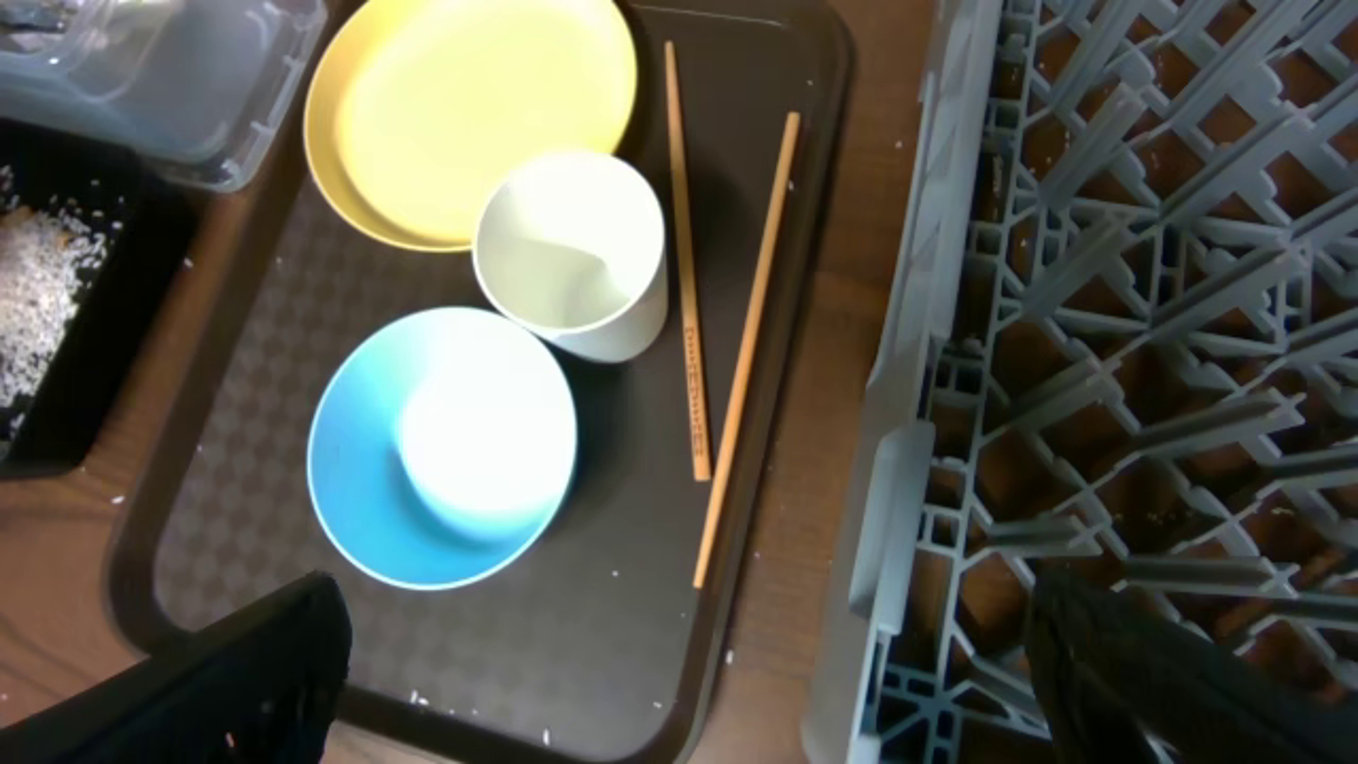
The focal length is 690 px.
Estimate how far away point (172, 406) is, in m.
0.362
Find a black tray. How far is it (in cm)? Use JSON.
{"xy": [567, 648], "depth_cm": 30.8}
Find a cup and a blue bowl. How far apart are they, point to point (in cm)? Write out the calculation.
Cup: at (567, 247), depth: about 32.9 cm
Blue bowl: at (421, 527), depth: about 32.2 cm
Gap in the image plane: about 14.9 cm
Depth gap = 32.9 - 32.2 = 0.7 cm
Total distance = sqrt(gap in the image plane^2 + depth gap^2) = sqrt(14.9^2 + 0.7^2) = 14.9 cm
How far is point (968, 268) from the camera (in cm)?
31.4
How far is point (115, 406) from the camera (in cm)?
36.8
